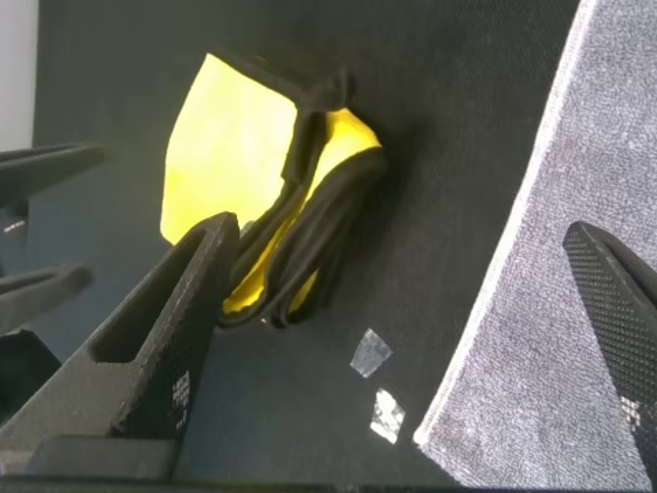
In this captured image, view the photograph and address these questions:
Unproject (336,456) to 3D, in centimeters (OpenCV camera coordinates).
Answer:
(0.5, 13.5, 28.3)

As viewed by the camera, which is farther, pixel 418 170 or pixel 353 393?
pixel 353 393

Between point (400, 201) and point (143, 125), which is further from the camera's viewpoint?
point (143, 125)

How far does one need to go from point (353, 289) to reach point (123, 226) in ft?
0.931

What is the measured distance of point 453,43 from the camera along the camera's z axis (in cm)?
22.0

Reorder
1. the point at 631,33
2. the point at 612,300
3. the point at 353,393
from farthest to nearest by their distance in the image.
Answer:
the point at 353,393
the point at 631,33
the point at 612,300

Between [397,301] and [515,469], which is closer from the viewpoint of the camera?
[515,469]

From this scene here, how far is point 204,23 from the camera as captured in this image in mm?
357

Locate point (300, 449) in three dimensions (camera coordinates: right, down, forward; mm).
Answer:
(-19, 139, 304)

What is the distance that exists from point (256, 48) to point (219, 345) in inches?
8.84

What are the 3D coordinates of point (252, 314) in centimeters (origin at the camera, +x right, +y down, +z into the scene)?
(-4.2, 3.8, 25.0)

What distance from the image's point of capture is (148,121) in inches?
16.30

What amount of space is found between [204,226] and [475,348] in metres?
0.151

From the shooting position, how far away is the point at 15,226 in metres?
1.067

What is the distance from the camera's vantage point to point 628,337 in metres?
0.085

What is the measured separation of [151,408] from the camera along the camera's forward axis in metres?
0.079

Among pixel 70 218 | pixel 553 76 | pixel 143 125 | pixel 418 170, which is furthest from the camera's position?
pixel 70 218

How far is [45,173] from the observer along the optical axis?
0.264 meters

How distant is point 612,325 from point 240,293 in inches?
7.74

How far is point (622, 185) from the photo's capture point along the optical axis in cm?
16.8

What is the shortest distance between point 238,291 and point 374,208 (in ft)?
0.294

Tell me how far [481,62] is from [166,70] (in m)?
0.286

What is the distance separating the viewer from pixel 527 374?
0.194m
